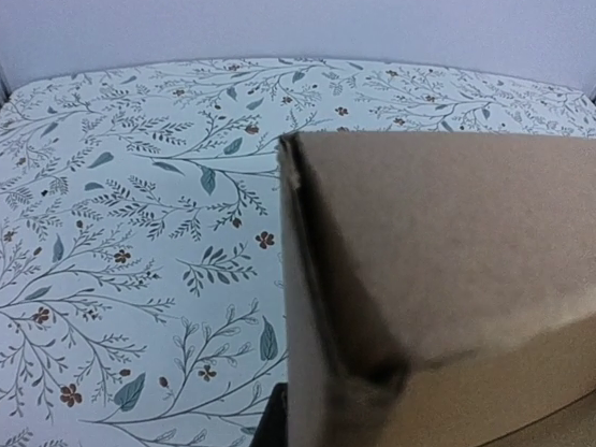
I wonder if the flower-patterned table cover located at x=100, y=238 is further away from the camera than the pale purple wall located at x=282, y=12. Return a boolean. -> False
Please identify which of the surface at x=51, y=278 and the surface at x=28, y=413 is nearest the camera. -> surface at x=28, y=413
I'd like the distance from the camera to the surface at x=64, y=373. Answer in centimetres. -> 22.8
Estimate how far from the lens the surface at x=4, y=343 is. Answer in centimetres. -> 23.1
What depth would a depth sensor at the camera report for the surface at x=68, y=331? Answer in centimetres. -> 24.8
